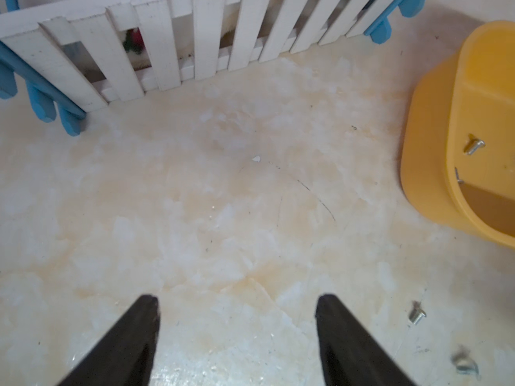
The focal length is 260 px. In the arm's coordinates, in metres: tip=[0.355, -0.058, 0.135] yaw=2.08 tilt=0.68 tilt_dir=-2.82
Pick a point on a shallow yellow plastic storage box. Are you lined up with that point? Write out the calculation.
Shallow yellow plastic storage box: at (503, 175)
Where the gripper would land if lowered straight down: (211, 259)
Offset right in the image ≈ 0.285 m
Offset up in the image ≈ 0.069 m
Image right, in the arm's axes = (cos(yaw), sin(yaw)) = (cos(2.08), sin(2.08)) = (-0.487, 0.873)
Image up, in the arm's axes = (-sin(yaw), cos(yaw)) = (-0.873, -0.487)
Move = offset right · image right + offset up · image up = 0.285 · (-0.487, 0.873) + 0.069 · (-0.873, -0.487) = (-0.199, 0.215) m
Target = tip + move = (0.355, -0.058) + (-0.199, 0.215) = (0.156, 0.157) m
Length of the move = √((-0.199)² + 0.215²) = 0.293 m
Lined up (within 0.02 m)? 0.293 ≥ 0.02, so no
